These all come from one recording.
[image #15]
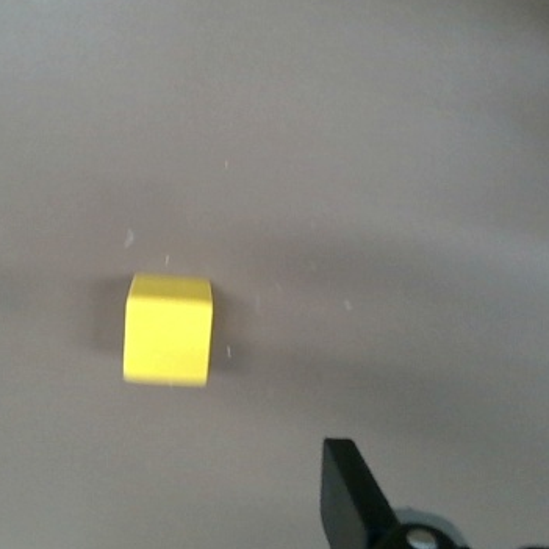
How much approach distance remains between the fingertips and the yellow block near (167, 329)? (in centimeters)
18.5
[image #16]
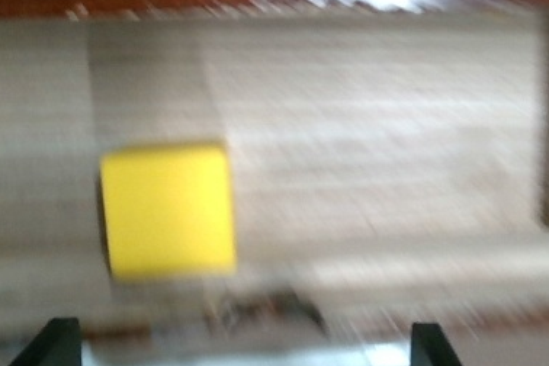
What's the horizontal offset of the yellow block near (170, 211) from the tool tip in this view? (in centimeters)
3.9 to the left
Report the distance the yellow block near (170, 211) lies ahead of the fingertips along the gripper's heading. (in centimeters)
8.2
